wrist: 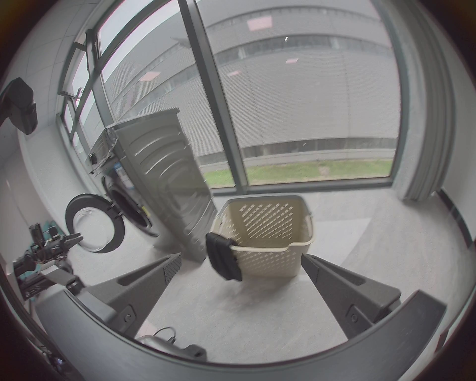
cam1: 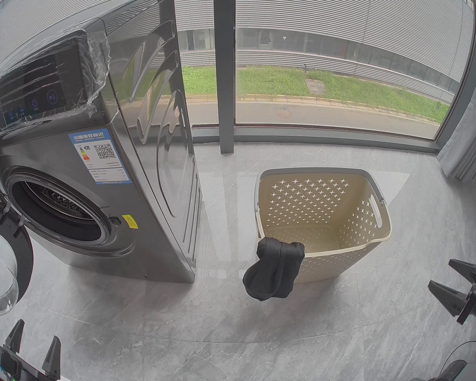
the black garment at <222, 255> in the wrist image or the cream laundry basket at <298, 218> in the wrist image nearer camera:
the black garment
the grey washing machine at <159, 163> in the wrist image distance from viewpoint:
49.6 centimeters
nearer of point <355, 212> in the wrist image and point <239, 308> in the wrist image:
point <239, 308> in the wrist image
